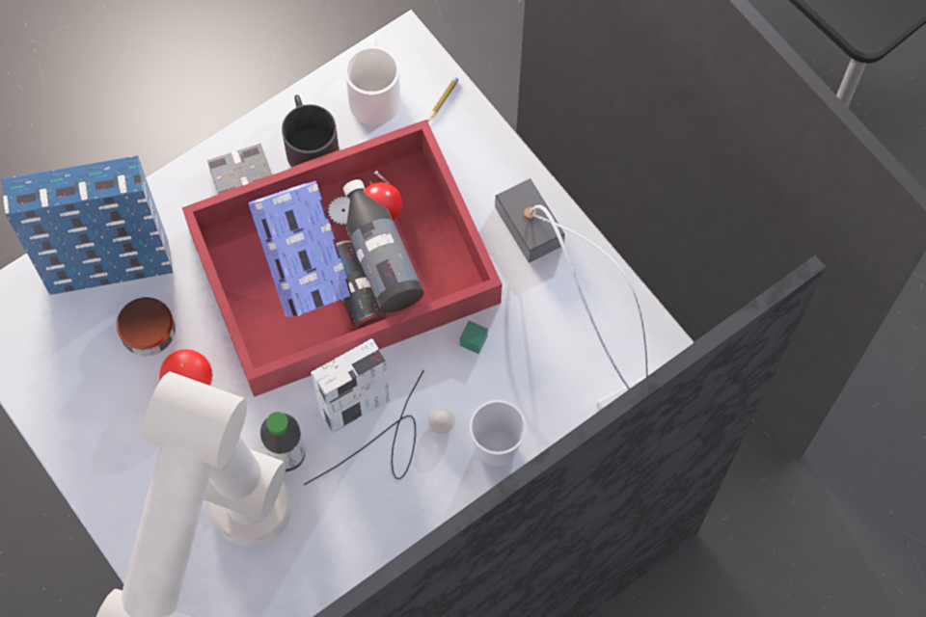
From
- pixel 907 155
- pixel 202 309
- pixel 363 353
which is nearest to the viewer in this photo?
pixel 363 353

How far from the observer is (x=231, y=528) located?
8.300 feet

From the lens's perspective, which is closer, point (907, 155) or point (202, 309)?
point (202, 309)

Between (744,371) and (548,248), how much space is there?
470mm

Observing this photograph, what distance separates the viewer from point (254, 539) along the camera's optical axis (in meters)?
2.52

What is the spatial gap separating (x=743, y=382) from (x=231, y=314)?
75.6 cm

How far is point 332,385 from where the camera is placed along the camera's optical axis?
97.19 inches

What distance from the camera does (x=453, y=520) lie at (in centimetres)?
203.4

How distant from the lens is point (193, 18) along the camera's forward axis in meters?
3.72

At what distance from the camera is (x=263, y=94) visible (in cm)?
365.5

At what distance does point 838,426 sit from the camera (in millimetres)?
3386

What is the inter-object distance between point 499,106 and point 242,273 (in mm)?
1080

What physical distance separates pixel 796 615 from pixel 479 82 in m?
1.25

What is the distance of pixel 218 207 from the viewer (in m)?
2.70

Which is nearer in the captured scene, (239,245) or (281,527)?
(281,527)

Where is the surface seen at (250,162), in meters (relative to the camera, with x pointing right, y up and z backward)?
(-0.331, 0.227, -2.758)

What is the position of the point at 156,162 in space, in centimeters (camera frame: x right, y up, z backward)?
(-62.1, 29.6, -359.5)
